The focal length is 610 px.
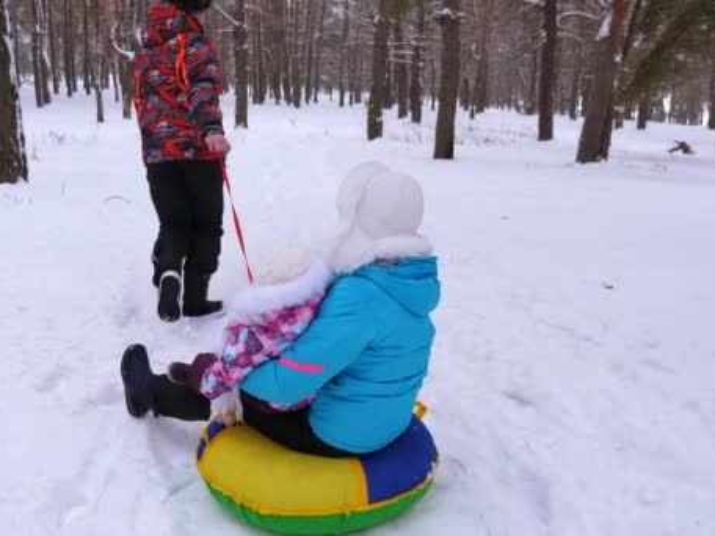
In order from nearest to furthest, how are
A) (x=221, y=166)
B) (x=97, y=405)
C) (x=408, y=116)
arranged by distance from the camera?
(x=97, y=405), (x=221, y=166), (x=408, y=116)

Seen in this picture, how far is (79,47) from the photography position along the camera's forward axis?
4804 cm

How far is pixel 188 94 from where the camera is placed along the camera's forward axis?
11.5 ft

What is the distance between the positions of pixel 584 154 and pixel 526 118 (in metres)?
20.1

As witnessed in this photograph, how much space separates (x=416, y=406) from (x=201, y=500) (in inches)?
39.1

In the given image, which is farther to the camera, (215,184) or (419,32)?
(419,32)

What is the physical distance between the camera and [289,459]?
2.18 m

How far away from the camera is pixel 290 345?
2083 millimetres

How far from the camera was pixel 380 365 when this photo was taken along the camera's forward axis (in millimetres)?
2128

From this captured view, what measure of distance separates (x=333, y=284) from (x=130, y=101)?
25.7m

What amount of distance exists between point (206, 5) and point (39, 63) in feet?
84.5

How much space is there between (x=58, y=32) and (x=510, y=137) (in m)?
35.5

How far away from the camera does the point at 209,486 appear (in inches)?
87.1

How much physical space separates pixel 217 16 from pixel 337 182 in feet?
109

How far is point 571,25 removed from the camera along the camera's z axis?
98.3 feet

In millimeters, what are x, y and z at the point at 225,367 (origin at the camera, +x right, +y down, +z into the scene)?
(-484, 364, 2229)

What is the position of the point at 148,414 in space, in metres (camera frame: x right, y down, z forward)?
(-0.96, 0.67, 2.78)

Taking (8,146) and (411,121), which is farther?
(411,121)

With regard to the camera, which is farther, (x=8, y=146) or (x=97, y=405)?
(x=8, y=146)

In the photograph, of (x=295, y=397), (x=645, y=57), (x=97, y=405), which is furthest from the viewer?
(x=645, y=57)

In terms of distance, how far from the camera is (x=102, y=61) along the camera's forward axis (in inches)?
1443

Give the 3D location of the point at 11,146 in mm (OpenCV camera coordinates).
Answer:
(-4259, -1496, 7486)

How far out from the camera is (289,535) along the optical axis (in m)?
2.15
